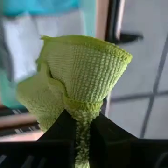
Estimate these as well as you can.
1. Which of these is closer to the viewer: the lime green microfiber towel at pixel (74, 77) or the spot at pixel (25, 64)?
The lime green microfiber towel at pixel (74, 77).
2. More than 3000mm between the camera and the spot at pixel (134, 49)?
Nope.
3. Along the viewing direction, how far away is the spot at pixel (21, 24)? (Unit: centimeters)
About 26.4cm.
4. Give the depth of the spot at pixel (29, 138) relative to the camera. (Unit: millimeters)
About 379mm.
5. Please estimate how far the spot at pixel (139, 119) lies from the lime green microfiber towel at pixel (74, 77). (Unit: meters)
About 2.103m.
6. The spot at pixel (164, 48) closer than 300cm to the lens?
Yep.
